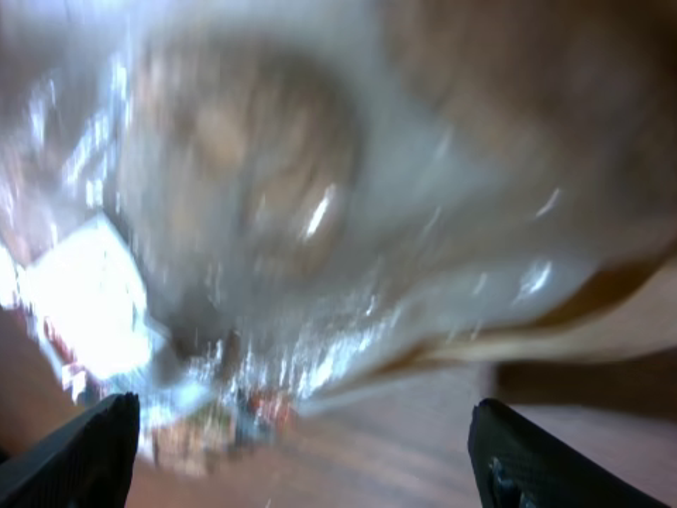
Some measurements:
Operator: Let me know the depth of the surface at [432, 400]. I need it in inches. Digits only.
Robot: 4.4
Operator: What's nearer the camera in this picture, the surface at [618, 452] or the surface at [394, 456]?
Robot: surface at [618, 452]
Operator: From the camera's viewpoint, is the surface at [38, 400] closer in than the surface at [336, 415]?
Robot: no
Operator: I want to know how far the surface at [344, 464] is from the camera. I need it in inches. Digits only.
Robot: 5.4
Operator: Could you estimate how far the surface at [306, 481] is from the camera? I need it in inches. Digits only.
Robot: 5.9
